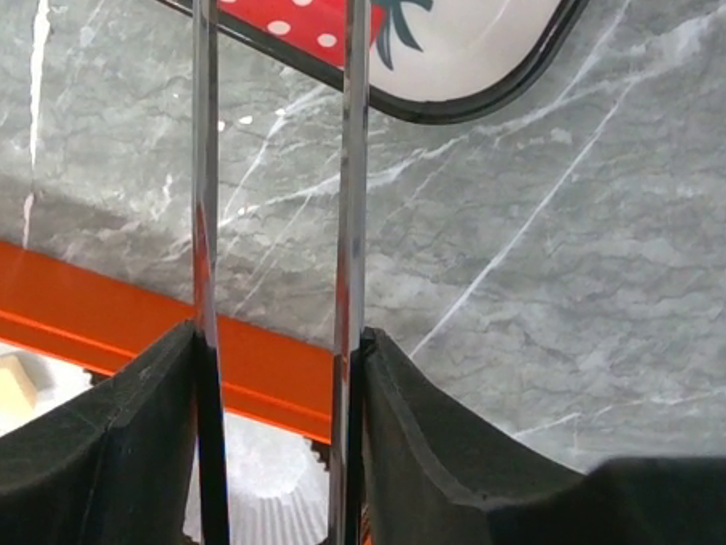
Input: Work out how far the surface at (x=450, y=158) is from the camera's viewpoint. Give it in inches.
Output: 10.9 in
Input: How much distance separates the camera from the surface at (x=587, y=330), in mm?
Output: 316 mm
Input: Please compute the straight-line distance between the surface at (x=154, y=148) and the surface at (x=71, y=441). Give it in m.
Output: 0.200 m
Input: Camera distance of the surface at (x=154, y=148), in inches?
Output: 10.4 in
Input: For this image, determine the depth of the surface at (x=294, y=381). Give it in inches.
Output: 10.8 in
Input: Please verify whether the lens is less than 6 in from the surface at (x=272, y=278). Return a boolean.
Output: False
